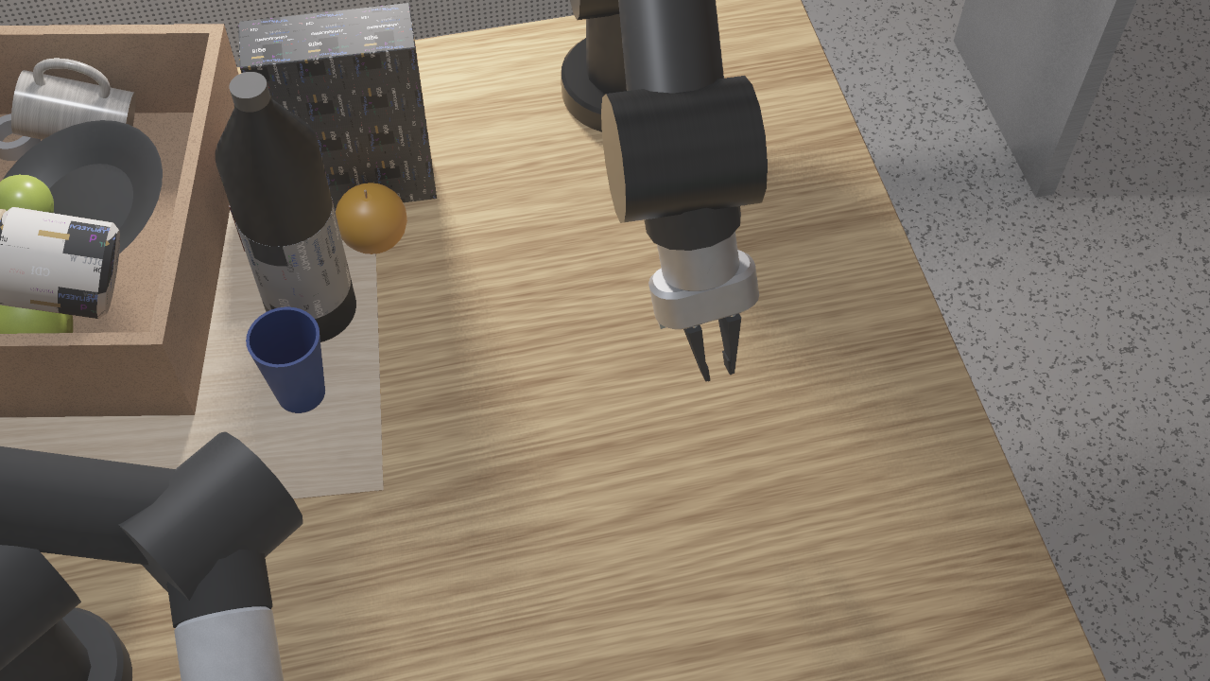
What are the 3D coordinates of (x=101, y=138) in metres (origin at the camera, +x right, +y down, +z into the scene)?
(-0.506, -0.203, 1.391)

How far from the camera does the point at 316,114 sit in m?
1.329

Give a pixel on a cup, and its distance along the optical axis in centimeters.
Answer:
(285, 345), 129.7 centimeters

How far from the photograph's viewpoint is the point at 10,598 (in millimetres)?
980

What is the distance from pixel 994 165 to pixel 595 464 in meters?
1.354

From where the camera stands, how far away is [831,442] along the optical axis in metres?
1.299

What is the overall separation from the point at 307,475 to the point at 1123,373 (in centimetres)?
138.5

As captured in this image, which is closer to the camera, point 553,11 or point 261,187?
point 261,187

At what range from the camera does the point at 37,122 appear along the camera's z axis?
55.96 inches

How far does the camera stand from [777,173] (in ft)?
4.872

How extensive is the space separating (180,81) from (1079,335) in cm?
141.7

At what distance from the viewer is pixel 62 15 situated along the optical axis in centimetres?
177.1

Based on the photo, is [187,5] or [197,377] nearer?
[197,377]

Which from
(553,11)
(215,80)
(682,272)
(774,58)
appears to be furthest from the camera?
(553,11)

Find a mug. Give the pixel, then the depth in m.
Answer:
(65, 100), 1.422 m

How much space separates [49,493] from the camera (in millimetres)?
974

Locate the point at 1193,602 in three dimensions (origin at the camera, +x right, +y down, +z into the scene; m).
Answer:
(0.821, 0.365, 1.930)

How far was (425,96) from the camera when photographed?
154.5 cm

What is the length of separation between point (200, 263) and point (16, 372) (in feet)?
0.643
